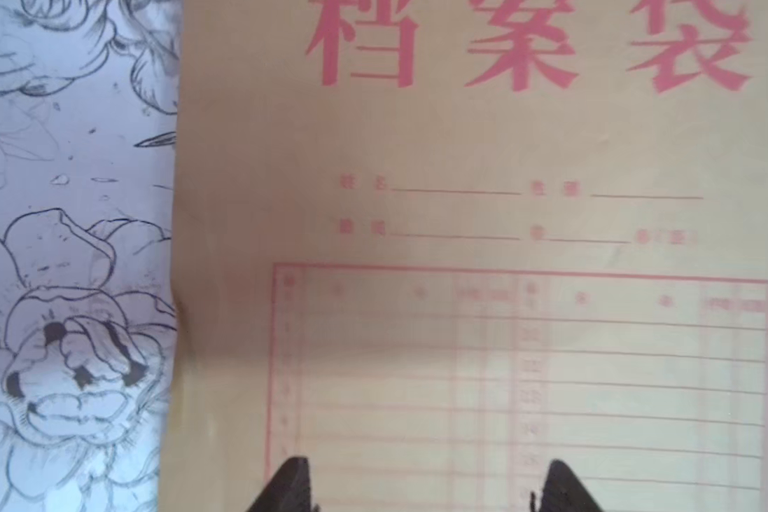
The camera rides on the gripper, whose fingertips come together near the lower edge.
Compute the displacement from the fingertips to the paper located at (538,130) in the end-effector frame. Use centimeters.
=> 3.6 right, 4.2 up, 9.0 forward
